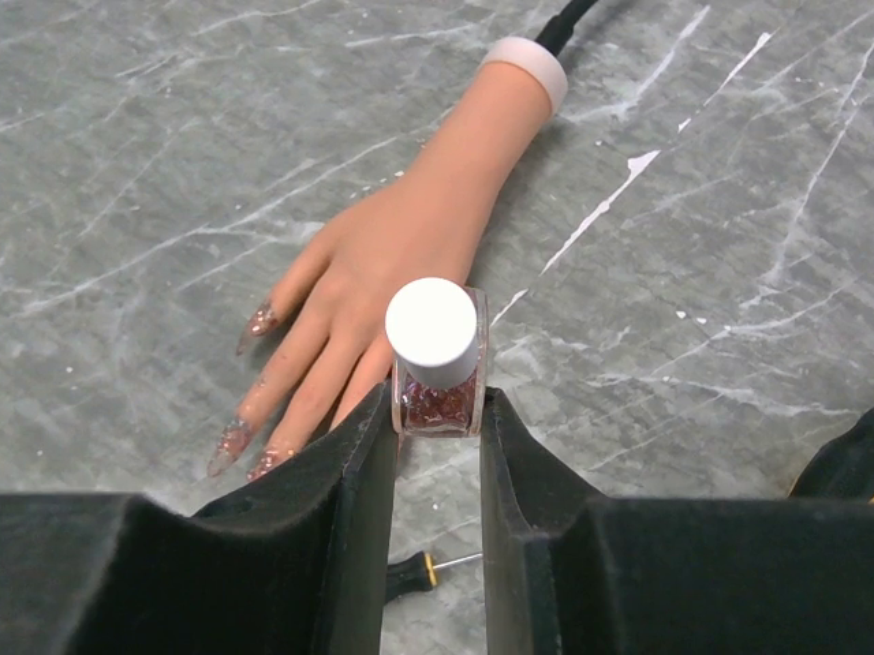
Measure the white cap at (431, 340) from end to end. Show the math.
True span ≈ 2.0 cm
Opposite edges: (431, 277), (431, 386)
Span in the image = 386 - 277 = 109 px
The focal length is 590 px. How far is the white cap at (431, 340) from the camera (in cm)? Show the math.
Depth = focal length * true span / span in the image = 590 * 2.0 / 109 = 10.8 cm
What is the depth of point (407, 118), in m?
0.354
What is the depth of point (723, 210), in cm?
32.3
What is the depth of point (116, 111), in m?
0.368
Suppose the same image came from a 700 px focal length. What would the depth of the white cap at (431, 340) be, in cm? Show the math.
Depth = focal length * true span / span in the image = 700 * 2.0 / 109 = 12.8 cm
